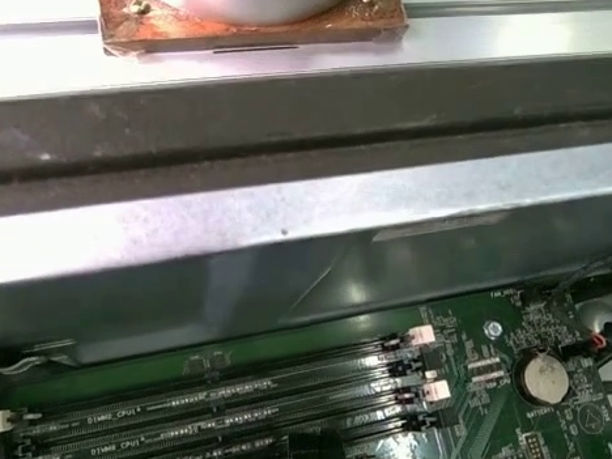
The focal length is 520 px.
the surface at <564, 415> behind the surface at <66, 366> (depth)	40 millimetres
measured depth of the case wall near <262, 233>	53 millimetres
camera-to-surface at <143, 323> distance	139 millimetres
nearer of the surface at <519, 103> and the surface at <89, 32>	the surface at <519, 103>
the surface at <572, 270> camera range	229 millimetres
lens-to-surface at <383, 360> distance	201 millimetres
